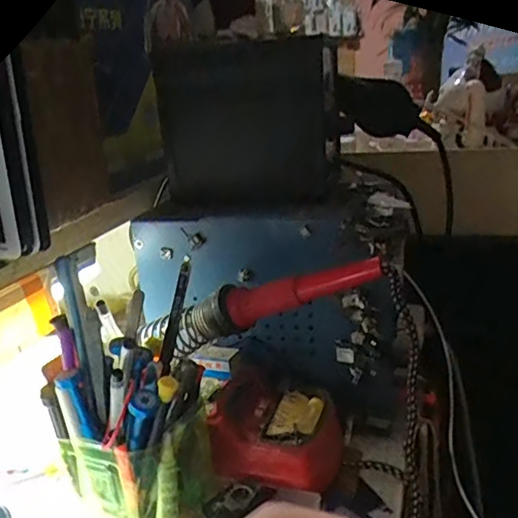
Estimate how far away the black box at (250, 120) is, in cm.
46.7
